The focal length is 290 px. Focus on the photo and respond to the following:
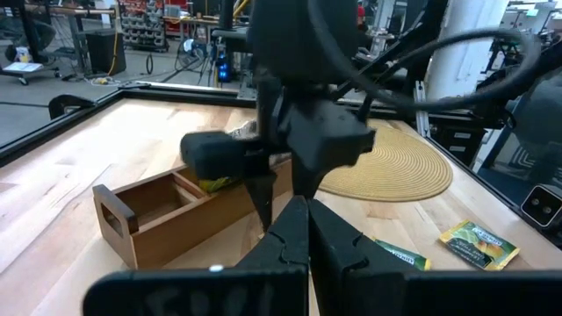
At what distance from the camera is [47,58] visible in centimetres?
334.7

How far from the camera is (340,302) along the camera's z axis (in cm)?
6.4

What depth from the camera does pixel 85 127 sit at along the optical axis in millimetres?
511

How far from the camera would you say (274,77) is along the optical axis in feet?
0.731

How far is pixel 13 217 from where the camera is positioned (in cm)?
31.0

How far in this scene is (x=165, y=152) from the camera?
0.473 metres

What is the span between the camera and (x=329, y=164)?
0.197 m

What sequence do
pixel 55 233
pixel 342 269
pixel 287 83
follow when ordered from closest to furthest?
pixel 342 269 < pixel 287 83 < pixel 55 233

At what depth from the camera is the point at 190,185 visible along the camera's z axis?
0.322 meters

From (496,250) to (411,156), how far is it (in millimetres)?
248

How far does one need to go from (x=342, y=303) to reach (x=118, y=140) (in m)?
0.519

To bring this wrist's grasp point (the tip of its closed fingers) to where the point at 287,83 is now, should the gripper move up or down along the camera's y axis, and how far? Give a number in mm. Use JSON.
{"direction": "up", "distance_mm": 79}

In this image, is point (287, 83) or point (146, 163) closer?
point (287, 83)

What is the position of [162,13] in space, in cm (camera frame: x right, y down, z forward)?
(-151.4, -183.7, 351.9)

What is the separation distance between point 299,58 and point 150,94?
0.611 meters

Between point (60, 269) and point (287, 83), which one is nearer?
point (287, 83)

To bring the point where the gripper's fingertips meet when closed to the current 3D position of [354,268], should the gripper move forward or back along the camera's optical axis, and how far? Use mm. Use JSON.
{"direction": "back", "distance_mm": 51}

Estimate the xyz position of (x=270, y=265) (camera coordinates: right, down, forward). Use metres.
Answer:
(-0.003, 0.022, 0.058)

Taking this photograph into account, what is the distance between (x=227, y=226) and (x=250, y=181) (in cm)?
9.5

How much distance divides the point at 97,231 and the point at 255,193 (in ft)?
0.619

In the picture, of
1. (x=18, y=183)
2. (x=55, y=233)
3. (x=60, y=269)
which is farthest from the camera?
(x=18, y=183)

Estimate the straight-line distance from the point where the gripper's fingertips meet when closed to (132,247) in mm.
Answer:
203

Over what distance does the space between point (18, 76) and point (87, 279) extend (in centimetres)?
383.5

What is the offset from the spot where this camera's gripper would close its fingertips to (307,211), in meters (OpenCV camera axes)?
(-0.002, -0.003, -0.019)

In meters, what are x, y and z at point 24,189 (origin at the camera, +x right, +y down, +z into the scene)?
(-0.323, 0.036, 0.351)

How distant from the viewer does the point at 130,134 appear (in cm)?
50.6
